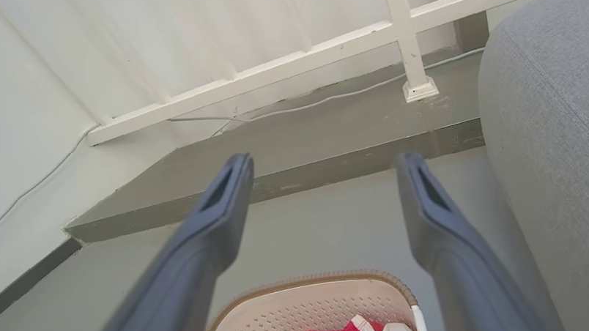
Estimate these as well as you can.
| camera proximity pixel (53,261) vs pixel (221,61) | Pixel (221,61) |
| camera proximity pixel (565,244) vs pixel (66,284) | Pixel (565,244) |
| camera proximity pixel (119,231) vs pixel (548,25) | Pixel (548,25) |
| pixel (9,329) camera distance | 94.0 cm |
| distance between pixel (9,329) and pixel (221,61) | 86.2 cm |
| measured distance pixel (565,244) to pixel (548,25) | 22.7 cm |
